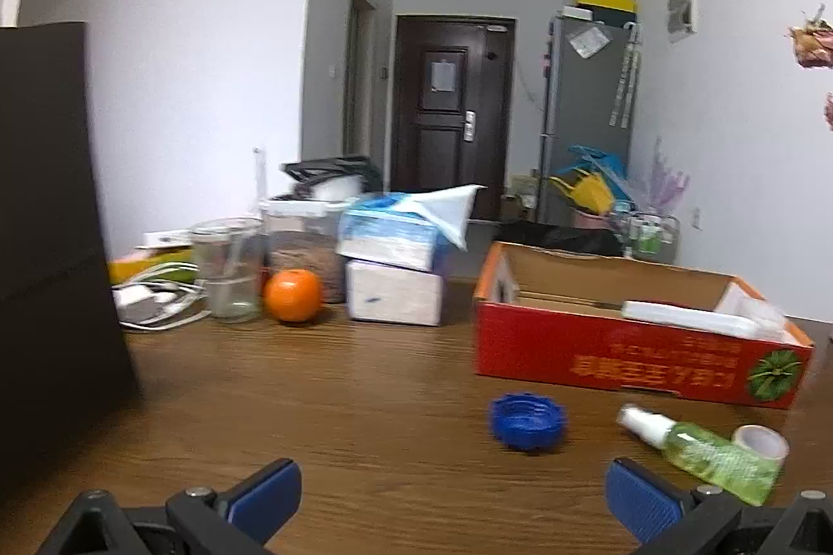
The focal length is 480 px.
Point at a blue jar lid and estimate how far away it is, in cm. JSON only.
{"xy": [528, 420], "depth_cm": 35.1}
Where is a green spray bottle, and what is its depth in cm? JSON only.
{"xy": [710, 452], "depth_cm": 29.2}
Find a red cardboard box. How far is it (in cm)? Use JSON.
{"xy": [643, 359], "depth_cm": 39.4}
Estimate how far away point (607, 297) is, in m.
0.604
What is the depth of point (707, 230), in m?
1.689
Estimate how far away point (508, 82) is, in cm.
420.4
